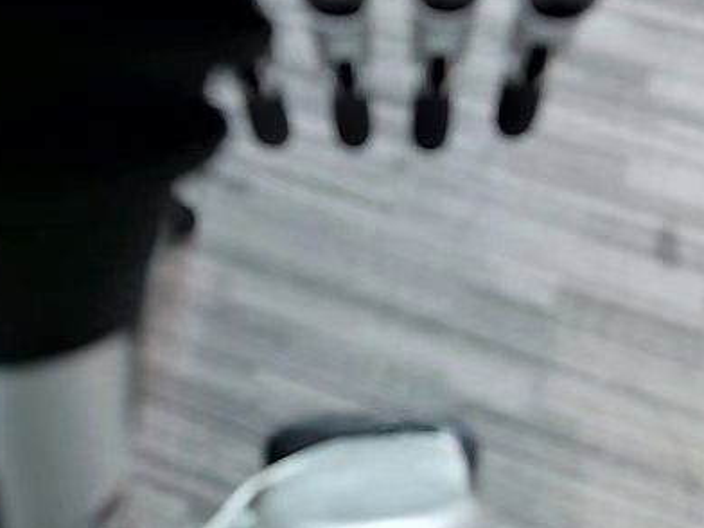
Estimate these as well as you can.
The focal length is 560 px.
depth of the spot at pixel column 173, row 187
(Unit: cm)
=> 7.0 cm
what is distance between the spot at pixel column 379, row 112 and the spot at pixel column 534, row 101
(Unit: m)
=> 0.476 m
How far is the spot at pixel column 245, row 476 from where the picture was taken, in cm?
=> 54.2 cm
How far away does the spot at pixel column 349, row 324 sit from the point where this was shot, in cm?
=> 56.1 cm
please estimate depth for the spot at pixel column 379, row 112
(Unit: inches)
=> 23.8 in
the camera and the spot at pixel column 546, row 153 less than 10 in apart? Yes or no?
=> No
